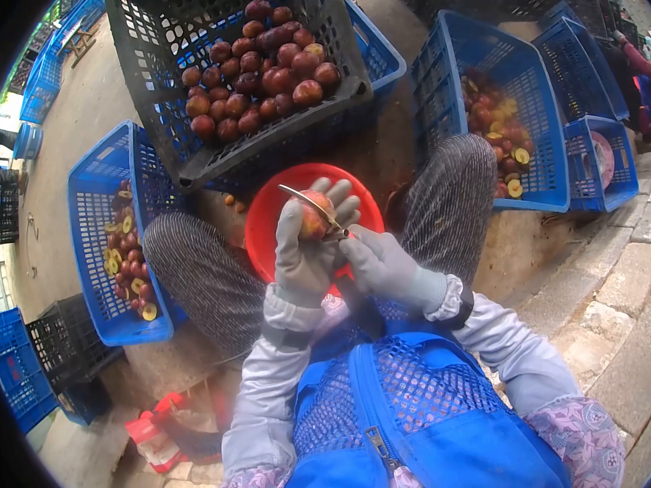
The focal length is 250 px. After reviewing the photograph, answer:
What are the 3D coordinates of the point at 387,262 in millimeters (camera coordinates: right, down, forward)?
(65, 20, 257)

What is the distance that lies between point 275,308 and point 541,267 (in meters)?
1.02

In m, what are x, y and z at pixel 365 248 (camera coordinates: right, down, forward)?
(0.042, 0.005, 0.258)

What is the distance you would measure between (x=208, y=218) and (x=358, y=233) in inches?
26.54

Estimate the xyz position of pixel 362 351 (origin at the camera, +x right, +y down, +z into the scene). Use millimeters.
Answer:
(30, 93, 200)

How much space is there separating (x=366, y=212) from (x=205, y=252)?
319 millimetres

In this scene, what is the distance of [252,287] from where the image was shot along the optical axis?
0.38 meters

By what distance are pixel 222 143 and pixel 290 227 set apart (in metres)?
0.39

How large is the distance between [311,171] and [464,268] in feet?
1.11

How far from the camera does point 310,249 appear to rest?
0.29 meters

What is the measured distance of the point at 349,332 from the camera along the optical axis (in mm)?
346

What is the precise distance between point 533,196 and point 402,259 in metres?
0.62

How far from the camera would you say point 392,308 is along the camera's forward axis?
357mm

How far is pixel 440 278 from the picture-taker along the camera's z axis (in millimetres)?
275

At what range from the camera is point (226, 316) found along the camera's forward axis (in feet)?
1.12

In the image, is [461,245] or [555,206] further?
[555,206]

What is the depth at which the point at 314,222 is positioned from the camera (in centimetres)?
24.9

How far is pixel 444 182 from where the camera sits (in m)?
0.30

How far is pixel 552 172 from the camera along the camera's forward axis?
1.558 ft
